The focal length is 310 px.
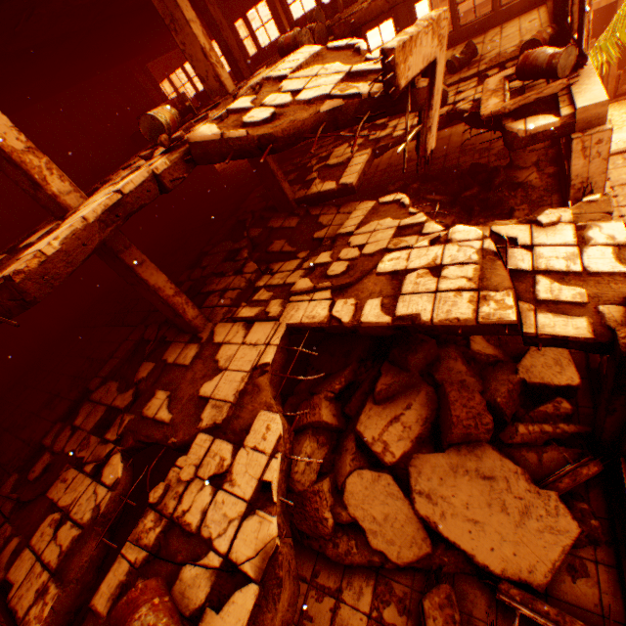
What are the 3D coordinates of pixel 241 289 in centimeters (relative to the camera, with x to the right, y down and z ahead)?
(-172, -57, 750)

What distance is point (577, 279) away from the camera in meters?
4.21

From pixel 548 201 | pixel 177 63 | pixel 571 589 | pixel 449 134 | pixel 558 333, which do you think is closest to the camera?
pixel 558 333

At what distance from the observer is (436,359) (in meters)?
6.23

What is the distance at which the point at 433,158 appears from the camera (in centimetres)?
1372

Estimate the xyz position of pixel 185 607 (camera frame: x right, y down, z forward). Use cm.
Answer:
(-133, 308, 327)

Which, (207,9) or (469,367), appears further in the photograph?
(207,9)

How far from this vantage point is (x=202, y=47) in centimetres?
711

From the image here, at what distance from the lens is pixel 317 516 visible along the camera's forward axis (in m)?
5.14

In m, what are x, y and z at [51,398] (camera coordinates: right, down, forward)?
(-6.67, 2.18, 7.98)

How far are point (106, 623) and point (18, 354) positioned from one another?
9.94 m

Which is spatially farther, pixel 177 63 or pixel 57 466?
pixel 177 63

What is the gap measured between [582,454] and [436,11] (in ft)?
21.2

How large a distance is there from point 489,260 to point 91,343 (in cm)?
1040

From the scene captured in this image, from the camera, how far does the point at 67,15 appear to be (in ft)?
21.4

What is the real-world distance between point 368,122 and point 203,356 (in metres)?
4.98

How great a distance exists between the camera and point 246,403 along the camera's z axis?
16.2 ft

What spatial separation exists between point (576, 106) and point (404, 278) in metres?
4.87

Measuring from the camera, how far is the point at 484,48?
1098 centimetres

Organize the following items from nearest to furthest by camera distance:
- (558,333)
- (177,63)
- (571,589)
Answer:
(558,333) → (571,589) → (177,63)

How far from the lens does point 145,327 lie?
8.52m

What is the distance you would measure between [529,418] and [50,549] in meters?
7.74

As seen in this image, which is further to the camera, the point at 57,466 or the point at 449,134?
the point at 449,134
